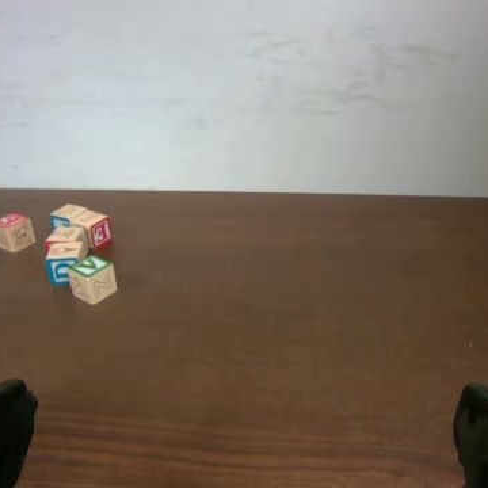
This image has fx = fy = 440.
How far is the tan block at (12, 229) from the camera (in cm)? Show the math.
Physical size ~ 4.1 cm
Opposite edges: (8, 214), (18, 250)
Apparent size = sqrt((18 - 8)**2 + (250 - 214)**2) = 37 px
Distance from the camera = focal length * physical size / apparent size = 440 * 4.1 / 37 = 48.8 cm
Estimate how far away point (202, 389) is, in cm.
31.9
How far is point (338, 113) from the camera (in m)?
0.574
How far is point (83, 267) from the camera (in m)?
0.403
